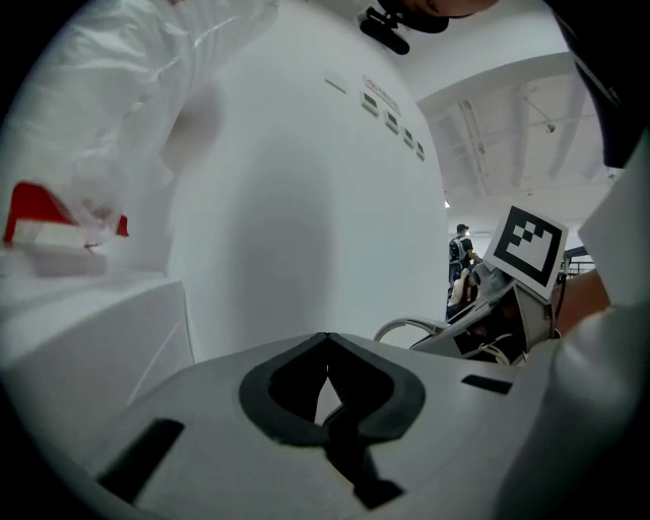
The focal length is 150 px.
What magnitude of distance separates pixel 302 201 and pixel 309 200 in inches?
0.62

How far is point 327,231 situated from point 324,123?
281 mm

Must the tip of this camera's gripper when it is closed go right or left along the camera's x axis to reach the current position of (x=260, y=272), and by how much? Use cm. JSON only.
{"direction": "left", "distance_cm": 10.9}

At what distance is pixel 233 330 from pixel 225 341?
0.021 m

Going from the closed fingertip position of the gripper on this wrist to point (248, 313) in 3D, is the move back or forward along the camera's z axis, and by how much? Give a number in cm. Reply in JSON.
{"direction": "forward", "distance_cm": 10.7}

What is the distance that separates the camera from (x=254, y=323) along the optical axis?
8.72 inches

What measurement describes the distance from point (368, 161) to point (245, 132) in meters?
0.328

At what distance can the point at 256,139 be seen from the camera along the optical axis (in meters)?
0.224

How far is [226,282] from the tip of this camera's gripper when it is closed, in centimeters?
17.7

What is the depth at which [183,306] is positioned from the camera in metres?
0.159

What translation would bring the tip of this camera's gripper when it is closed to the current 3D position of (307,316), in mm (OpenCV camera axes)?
(-40, 52, 167)

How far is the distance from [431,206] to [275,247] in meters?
0.781

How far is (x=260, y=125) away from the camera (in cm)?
22.6

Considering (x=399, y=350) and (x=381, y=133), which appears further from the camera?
(x=381, y=133)

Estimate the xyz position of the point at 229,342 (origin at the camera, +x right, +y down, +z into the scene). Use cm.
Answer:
(-14.5, 12.6, 19.6)

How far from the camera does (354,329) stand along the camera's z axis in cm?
34.9

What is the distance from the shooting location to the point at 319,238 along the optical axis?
297 mm

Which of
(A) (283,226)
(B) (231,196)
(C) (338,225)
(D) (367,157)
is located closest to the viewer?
(B) (231,196)

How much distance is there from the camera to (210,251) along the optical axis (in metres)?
0.190

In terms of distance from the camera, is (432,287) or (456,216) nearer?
(432,287)

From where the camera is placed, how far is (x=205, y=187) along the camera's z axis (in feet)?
0.605

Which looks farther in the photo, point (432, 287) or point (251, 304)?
point (432, 287)

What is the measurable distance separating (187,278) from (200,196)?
0.120 meters

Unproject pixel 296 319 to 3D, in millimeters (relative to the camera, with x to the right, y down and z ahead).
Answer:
(-51, 107, 264)

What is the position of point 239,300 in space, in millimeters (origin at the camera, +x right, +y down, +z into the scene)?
(-128, 60, 210)

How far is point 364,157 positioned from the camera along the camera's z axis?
38.3 cm

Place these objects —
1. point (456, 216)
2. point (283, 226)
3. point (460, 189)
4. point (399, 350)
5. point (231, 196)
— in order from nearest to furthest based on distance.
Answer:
point (399, 350), point (231, 196), point (283, 226), point (460, 189), point (456, 216)
